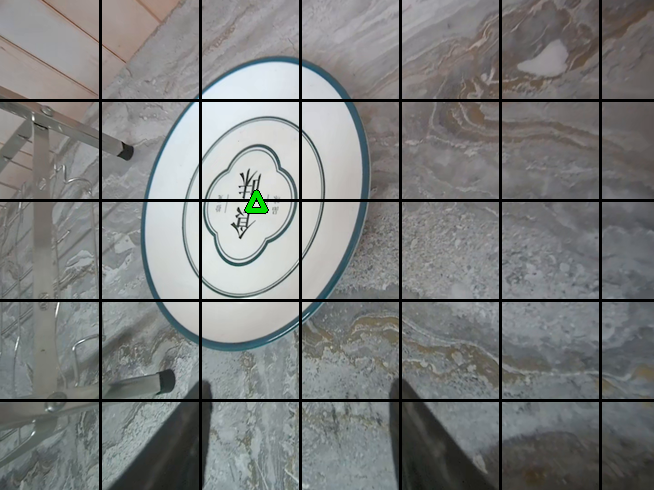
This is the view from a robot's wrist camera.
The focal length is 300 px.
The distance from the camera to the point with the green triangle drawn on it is 0.236m.
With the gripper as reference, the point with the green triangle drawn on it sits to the left.
